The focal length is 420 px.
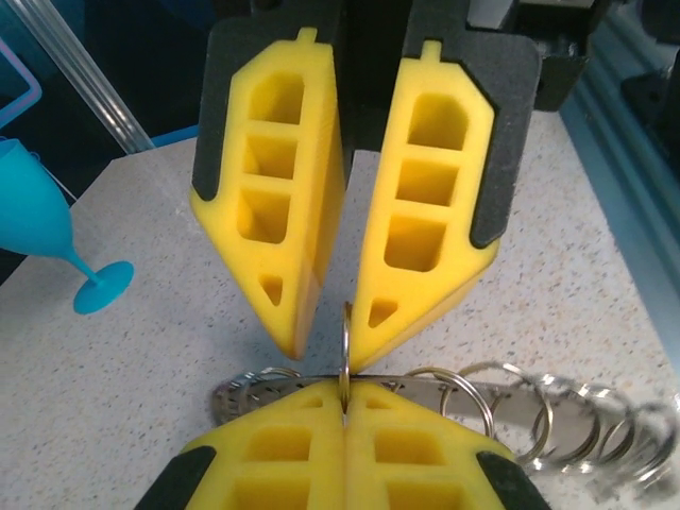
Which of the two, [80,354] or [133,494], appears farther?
[80,354]

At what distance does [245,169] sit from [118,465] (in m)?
0.302

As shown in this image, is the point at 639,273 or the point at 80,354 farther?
the point at 80,354

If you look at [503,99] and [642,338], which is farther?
[642,338]

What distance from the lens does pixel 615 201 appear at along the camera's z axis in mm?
308

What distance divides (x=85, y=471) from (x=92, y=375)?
0.092 m

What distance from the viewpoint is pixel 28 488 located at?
30.5 cm

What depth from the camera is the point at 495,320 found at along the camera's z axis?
272 millimetres

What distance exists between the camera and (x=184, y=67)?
67.8 cm

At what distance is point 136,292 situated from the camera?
0.432 metres

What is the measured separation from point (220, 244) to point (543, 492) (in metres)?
0.207

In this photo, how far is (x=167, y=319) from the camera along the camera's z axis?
0.386 m

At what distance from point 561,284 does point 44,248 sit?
0.447 metres

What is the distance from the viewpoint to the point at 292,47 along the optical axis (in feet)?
0.269

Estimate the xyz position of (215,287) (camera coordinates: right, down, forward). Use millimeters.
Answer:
(-119, 31, 395)

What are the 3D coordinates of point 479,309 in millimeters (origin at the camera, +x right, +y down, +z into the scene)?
(95, 38, 281)

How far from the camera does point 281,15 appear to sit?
8.4 centimetres

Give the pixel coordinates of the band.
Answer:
(510, 404)
